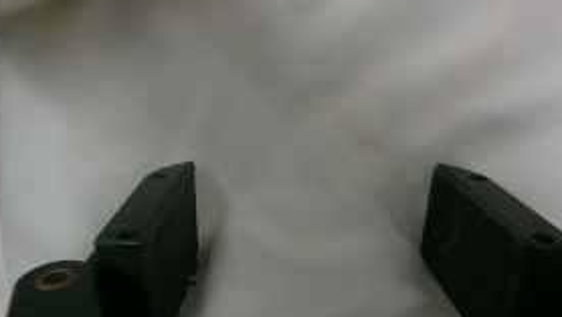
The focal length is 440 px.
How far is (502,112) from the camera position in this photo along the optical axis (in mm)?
113

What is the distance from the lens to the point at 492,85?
11.8cm

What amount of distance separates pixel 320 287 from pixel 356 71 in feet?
0.206

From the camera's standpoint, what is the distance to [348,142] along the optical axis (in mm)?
114

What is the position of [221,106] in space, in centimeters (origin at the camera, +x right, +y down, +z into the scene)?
(-1.7, -1.5, 12.7)

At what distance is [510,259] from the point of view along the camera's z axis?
6.9 cm

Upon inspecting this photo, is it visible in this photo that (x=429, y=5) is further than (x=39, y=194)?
Yes

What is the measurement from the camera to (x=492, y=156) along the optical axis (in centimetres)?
10.8

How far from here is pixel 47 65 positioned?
0.481 feet

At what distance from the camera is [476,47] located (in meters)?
0.127

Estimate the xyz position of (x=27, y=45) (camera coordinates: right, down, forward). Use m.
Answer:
(-0.091, -0.041, 0.157)

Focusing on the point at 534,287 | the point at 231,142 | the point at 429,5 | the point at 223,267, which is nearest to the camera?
the point at 534,287

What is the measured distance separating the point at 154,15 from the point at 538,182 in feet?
0.410

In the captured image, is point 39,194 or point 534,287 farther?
point 39,194

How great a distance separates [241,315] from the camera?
0.304ft

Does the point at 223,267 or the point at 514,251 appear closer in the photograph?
the point at 514,251

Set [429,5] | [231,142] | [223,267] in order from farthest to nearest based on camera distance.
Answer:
1. [429,5]
2. [231,142]
3. [223,267]

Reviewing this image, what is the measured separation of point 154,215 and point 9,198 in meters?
0.065

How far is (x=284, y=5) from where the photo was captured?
0.143m

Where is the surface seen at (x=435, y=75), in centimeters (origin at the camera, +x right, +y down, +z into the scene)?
(4.2, -2.3, 12.2)

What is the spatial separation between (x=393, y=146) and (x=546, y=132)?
0.040 meters

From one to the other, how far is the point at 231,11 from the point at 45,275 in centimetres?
10.5

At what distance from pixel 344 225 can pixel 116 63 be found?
0.298 feet
